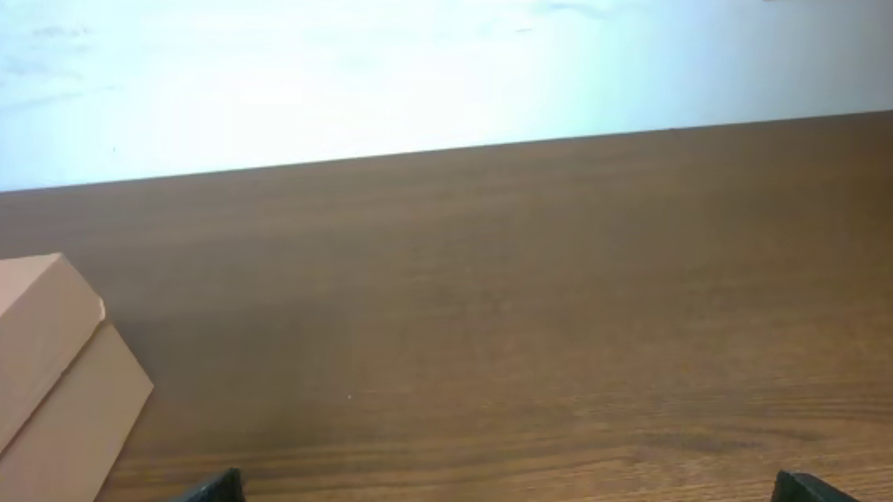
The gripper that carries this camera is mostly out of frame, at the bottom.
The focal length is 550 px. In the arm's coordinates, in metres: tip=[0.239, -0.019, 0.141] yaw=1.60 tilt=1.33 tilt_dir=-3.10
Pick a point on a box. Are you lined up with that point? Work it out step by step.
Box: at (39, 401)
Spot straight below the gripper: below the image
Gap right in the image: about -0.221 m
Gap up in the image: about 0.108 m
Image right, in the arm's axes = (cos(yaw), sin(yaw)) = (cos(1.60), sin(1.60)) = (-0.029, 1.000)
Image up, in the arm's axes = (-sin(yaw), cos(yaw)) = (-1.000, -0.029)
Move = gap right * image right + gap up * image up = -0.221 * (-0.029, 1.000) + 0.108 * (-1.000, -0.029) = (-0.102, -0.224) m
Target = tip + move = (0.239, -0.019) + (-0.102, -0.224) = (0.137, -0.243) m
Length of the move = sqrt((-0.102)^2 + (-0.224)^2) = 0.246 m
Lined up (within 0.02 m)? 0.246 >= 0.02, so no
